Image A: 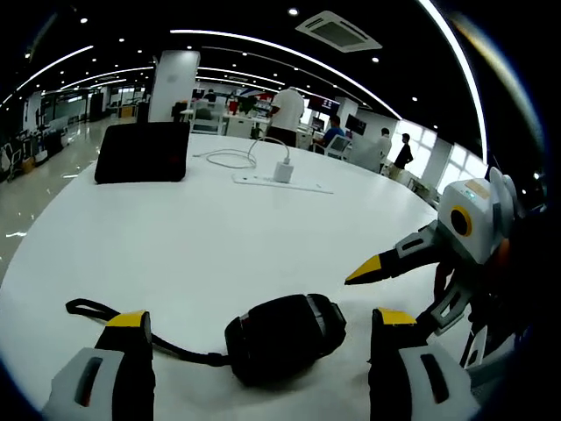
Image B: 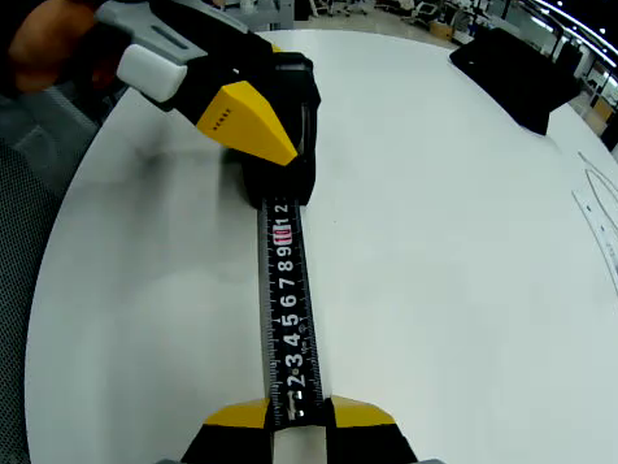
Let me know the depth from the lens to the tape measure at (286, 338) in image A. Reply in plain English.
The tape measure at (286, 338) in image A sits about 9.1 centimetres away.

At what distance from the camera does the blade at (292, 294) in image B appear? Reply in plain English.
Looks like 13.1 centimetres.

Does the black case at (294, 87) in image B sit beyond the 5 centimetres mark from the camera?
yes

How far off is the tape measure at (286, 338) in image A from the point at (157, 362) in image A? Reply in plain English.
Just about 11.9 centimetres.

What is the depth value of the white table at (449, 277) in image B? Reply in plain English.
About 15.4 centimetres.

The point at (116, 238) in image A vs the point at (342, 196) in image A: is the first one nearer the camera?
yes

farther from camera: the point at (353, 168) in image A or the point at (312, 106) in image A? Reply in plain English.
The point at (312, 106) in image A is the more distant one.

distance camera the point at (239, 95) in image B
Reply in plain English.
Maybe 11.4 centimetres.

